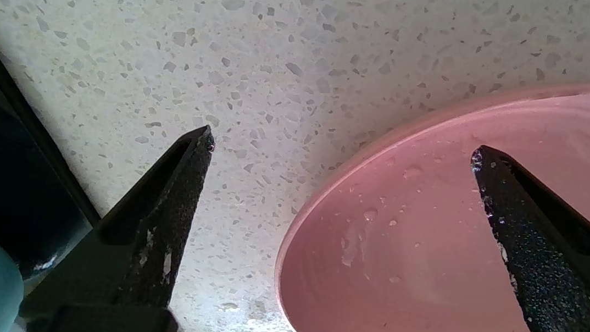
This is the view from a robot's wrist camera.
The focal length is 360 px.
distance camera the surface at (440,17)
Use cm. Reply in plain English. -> Roughly 11.4 centimetres.
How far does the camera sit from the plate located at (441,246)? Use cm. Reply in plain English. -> About 17.4 centimetres.
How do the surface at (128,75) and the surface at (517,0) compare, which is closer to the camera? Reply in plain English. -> That would be the surface at (517,0).
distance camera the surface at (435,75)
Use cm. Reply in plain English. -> Around 12.5 centimetres.
